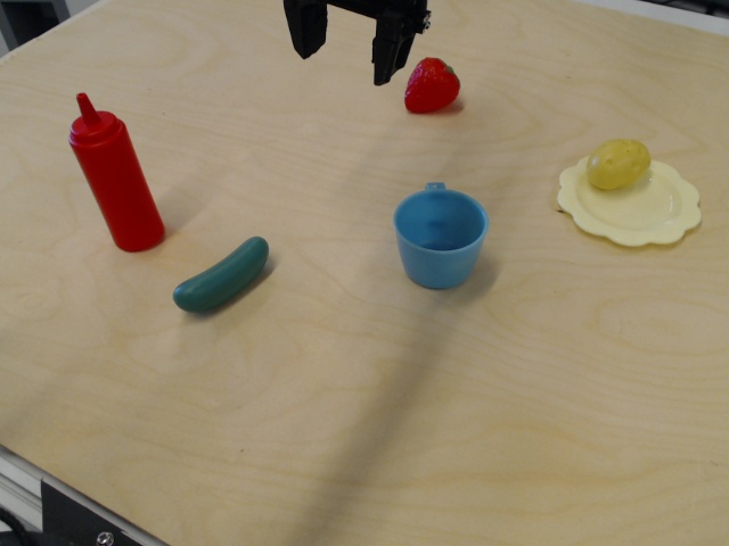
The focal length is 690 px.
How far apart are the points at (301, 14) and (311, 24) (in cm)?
1.6
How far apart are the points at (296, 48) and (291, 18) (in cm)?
2.0
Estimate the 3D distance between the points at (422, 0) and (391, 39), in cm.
2.7
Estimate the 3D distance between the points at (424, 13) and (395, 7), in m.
0.017
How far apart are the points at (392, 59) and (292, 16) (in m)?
0.070
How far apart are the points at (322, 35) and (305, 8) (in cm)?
3.3
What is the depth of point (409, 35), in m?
0.417
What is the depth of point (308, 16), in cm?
42.9
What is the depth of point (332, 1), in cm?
41.2
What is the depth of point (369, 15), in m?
0.404
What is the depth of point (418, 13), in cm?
39.0
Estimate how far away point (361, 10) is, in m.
0.405
